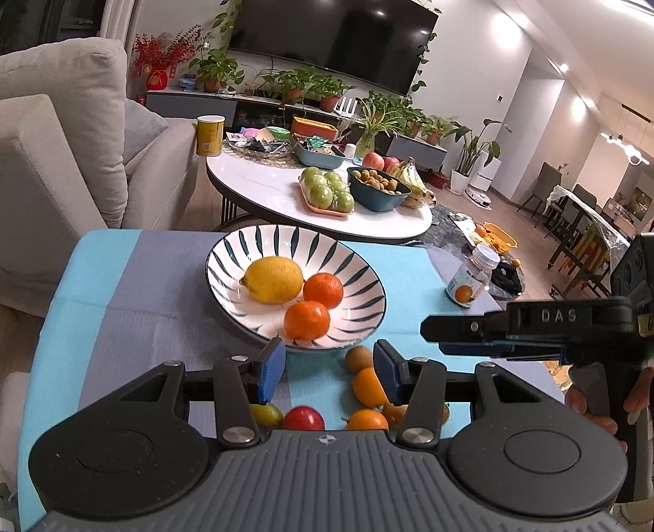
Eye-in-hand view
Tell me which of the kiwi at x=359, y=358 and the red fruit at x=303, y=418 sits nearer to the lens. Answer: the red fruit
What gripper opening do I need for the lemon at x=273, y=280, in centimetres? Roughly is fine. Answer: ~6 cm
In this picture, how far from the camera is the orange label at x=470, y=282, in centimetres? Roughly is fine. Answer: ~38 cm
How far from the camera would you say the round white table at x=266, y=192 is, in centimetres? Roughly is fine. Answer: ~74 cm
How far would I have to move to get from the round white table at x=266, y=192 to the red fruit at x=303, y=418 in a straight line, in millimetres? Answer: ~645 mm
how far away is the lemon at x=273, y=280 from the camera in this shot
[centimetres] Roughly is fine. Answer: ~27 cm
